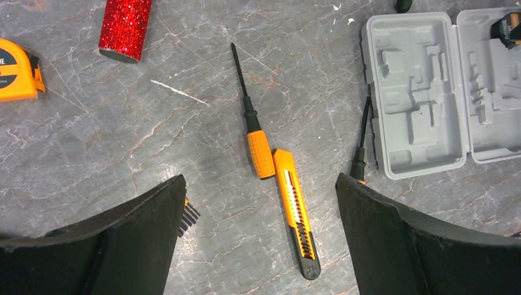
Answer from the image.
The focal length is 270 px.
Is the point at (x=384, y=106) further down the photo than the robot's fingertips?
No.

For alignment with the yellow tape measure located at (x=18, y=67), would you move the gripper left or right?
In the photo, the yellow tape measure located at (x=18, y=67) is found to the left of the gripper.

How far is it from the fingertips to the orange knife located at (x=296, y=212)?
Measured from the fingertips, the orange knife located at (x=296, y=212) is 0.176 m away.

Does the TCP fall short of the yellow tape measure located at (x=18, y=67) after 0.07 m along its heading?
yes

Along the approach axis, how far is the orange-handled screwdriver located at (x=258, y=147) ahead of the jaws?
Measured along the approach axis, the fingertips are short of the orange-handled screwdriver located at (x=258, y=147) by 0.109 m.

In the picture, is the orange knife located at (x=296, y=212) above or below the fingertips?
In the picture, the orange knife located at (x=296, y=212) is below the fingertips.

